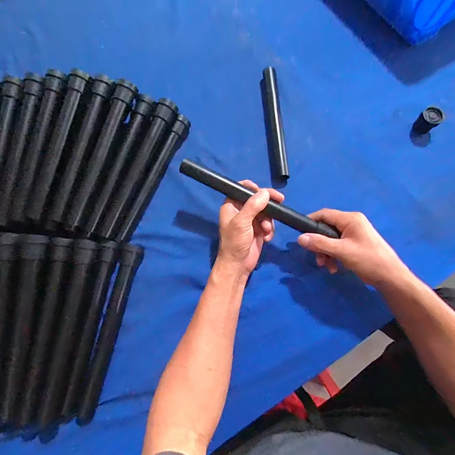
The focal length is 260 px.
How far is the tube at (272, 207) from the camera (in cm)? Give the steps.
Opposite edges: (180, 165), (339, 238)
Actual span ≈ 25.3 cm
Apparent span = √((339 - 180)² + (238 - 165)²) = 175 px
Distance = focal length × actual span / apparent span = 260 × 25.3 / 175 = 37.6 cm
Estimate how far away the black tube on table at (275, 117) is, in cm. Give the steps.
Opposite edges: (266, 67), (281, 182)
Actual span ≈ 21.0 cm
Apparent span = √((281 - 266)² + (182 - 67)²) = 116 px
Distance = focal length × actual span / apparent span = 260 × 21.0 / 116 = 47.1 cm
